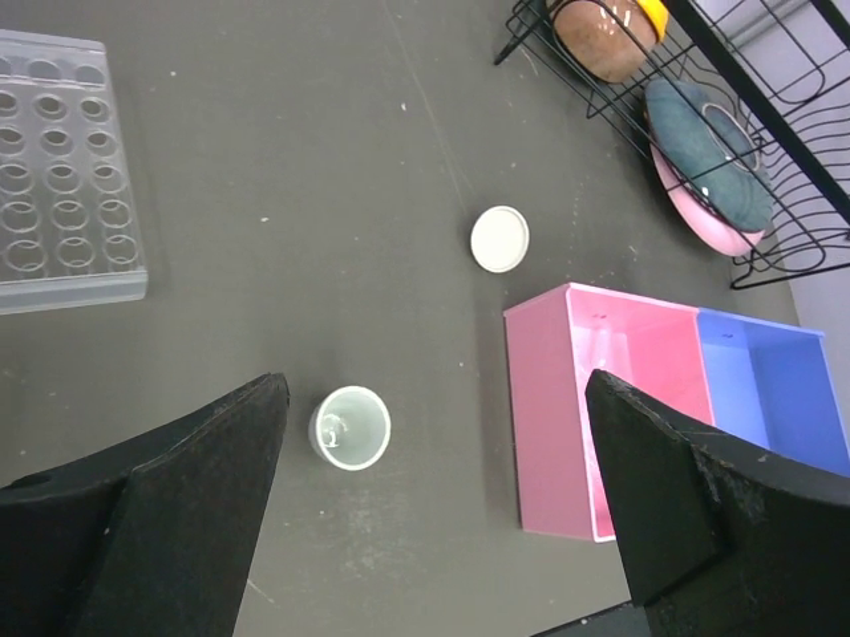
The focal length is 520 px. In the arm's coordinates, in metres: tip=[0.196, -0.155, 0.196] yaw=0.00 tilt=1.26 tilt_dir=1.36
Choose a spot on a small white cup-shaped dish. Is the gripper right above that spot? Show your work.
Small white cup-shaped dish: pixel (349, 425)
Spot straight below the gripper: (267, 440)
Offset right in the image ≈ 0.045 m
Offset up in the image ≈ 0.010 m
Image right, in the arm's axes = (cos(yaw), sin(yaw)) = (cos(0.00), sin(0.00)) = (1.000, 0.000)
Image up, in the arm's axes = (-sin(yaw), cos(yaw)) = (0.000, 1.000)
Move = offset right × image right + offset up × image up = 0.045 × (1.000, 0.000) + 0.010 × (0.000, 1.000) = (0.045, 0.010) m
New position = tip + move = (0.196, -0.155) + (0.045, 0.010) = (0.241, -0.145) m
Distance to move = √(0.045² + 0.010²) = 0.046 m
Lined up (within 0.02 m)? 0.046 ≥ 0.02, so no
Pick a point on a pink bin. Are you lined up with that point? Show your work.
Pink bin: pixel (642, 352)
Spot straight below the gripper: (267, 440)
Offset right in the image ≈ 0.321 m
Offset up in the image ≈ 0.093 m
Image right, in the arm's axes = (cos(yaw), sin(yaw)) = (cos(0.00), sin(0.00)) = (1.000, 0.000)
Image up, in the arm's axes = (-sin(yaw), cos(yaw)) = (0.000, 1.000)
Move = offset right × image right + offset up × image up = 0.321 × (1.000, 0.000) + 0.093 × (0.000, 1.000) = (0.321, 0.093) m
New position = tip + move = (0.196, -0.155) + (0.321, 0.093) = (0.517, -0.062) m
Distance to move = √(0.321² + 0.093²) = 0.334 m
Lined up (within 0.02 m)? 0.334 ≥ 0.02, so no
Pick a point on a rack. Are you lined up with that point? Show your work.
Rack: pixel (792, 142)
Spot straight below the gripper: (267, 440)
Offset right in the image ≈ 0.370 m
Offset up in the image ≈ 0.250 m
Image right, in the arm's axes = (cos(yaw), sin(yaw)) = (cos(0.00), sin(0.00)) = (1.000, 0.000)
Image up, in the arm's axes = (-sin(yaw), cos(yaw)) = (0.000, 1.000)
Move = offset right × image right + offset up × image up = 0.370 × (1.000, 0.000) + 0.250 × (0.000, 1.000) = (0.370, 0.250) m
New position = tip + move = (0.196, -0.155) + (0.370, 0.250) = (0.566, 0.095) m
Distance to move = √(0.370² + 0.250²) = 0.447 m
Lined up (within 0.02 m)? 0.447 ≥ 0.02, so no
